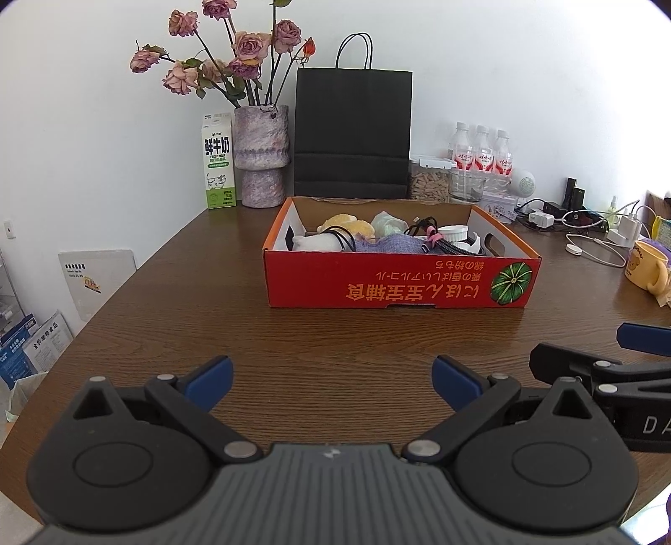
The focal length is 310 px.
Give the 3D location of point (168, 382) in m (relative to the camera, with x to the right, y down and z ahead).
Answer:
(-0.054, 0.034, 0.089)

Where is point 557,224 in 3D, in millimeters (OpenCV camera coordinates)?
(637, -161, 713)

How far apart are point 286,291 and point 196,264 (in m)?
0.202

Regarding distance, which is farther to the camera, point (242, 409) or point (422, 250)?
point (422, 250)

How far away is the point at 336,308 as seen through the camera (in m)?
0.357

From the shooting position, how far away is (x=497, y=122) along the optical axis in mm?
695

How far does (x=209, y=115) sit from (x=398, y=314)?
65.3 cm

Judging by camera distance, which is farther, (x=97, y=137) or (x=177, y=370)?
(x=97, y=137)

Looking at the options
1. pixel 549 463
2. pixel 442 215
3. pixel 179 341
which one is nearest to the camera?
pixel 549 463

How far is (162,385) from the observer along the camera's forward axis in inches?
3.25

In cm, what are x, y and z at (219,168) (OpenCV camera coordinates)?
(-27.2, -27.0, 68.4)

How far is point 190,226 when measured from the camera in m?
0.615

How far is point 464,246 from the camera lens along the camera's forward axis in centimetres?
38.1

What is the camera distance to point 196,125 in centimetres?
71.6

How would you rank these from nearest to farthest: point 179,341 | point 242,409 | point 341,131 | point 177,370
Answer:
point 242,409, point 177,370, point 179,341, point 341,131

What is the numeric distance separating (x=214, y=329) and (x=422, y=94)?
2.402ft

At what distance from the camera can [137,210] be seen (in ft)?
2.721

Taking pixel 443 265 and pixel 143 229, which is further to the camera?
pixel 143 229

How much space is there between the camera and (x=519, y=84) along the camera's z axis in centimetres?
63.2

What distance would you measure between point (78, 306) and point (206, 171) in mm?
932

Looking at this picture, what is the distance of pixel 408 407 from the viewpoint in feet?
0.774

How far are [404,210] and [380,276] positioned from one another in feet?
0.788

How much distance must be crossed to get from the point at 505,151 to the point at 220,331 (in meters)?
0.806
